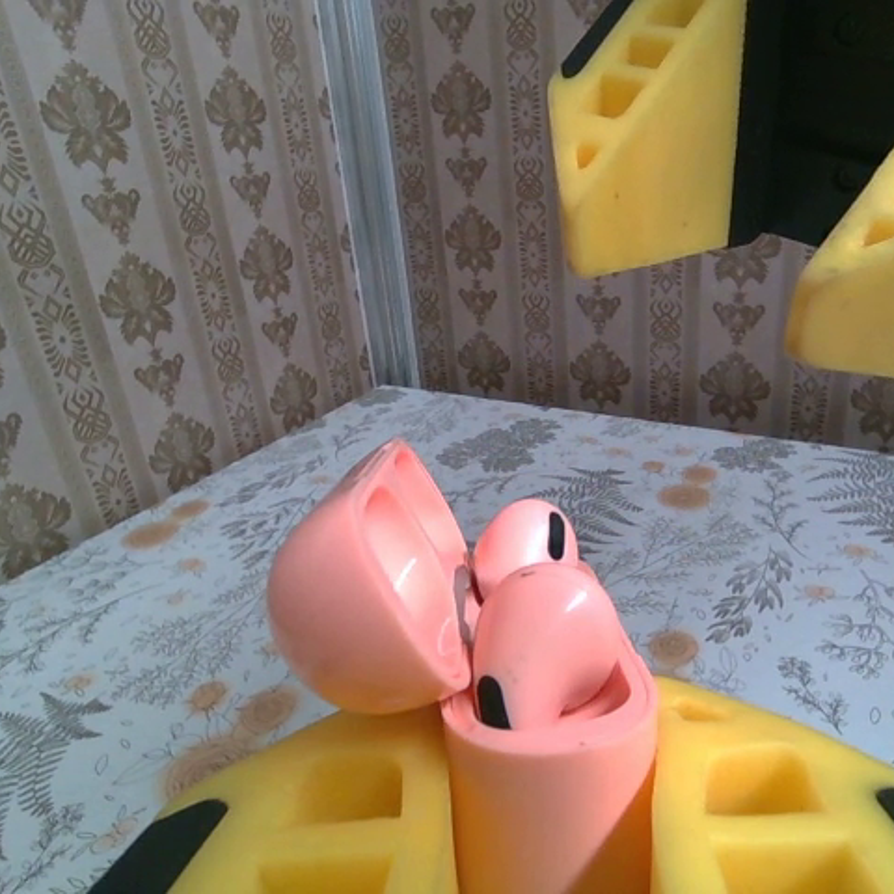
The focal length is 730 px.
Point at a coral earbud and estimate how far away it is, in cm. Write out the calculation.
Position in the image: (550, 634)
Edge pixels: (474, 646), (621, 646)
Span in the image = 621 − 474 = 147 px
Real span ≈ 1.6 cm
Depth = focal length × real span ÷ span in the image = 730 × 1.6 ÷ 147 = 7.9 cm
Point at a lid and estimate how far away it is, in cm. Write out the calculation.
Position in the image: (371, 606)
Edge pixels: (327, 497), (423, 705)
Span in the image = √((423 − 327)² + (705 − 497)²) = 229 px
Real span ≈ 2.3 cm
Depth = focal length × real span ÷ span in the image = 730 × 2.3 ÷ 229 = 7.3 cm
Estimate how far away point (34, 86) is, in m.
0.493
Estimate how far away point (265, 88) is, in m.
0.665
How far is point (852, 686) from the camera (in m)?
0.370
